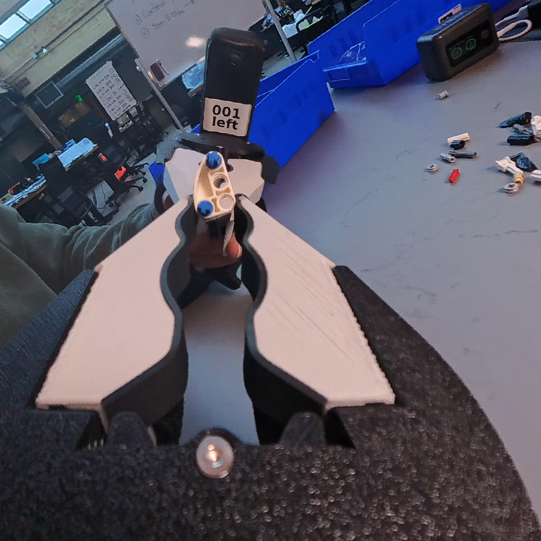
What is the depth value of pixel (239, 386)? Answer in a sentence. In this image, the depth of pixel (239, 386) is roughly 25.4 centimeters.
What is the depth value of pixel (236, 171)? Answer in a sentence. In this image, the depth of pixel (236, 171) is roughly 22.0 centimeters.
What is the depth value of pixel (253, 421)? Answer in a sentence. In this image, the depth of pixel (253, 421) is roughly 22.9 centimeters.
